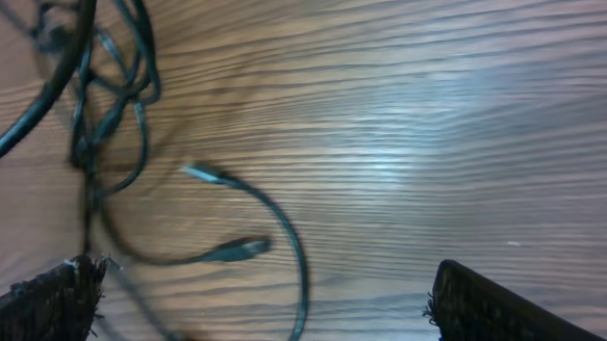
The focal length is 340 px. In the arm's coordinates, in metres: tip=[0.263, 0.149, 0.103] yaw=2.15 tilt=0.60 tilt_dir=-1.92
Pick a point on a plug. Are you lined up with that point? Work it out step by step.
Plug: at (238, 251)
Where the gripper would land if lowered straight down: (345, 218)
Offset right in the image ≈ -0.072 m
Offset up in the image ≈ -0.027 m
Image right, in the arm's axes = (cos(yaw), sin(yaw)) = (cos(2.15), sin(2.15)) = (-0.547, 0.837)
Image up, in the arm's axes = (-sin(yaw), cos(yaw)) = (-0.837, -0.547)
Move = offset right × image right + offset up × image up = -0.072 × (-0.547, 0.837) + (-0.027) × (-0.837, -0.547) = (0.062, -0.045) m
New position = tip + move = (0.263, 0.149) + (0.062, -0.045) = (0.325, 0.104) m
Length of the move = √(0.062² + (-0.045)²) = 0.077 m
Lined up (within 0.02 m)? 0.077 ≥ 0.02, so no
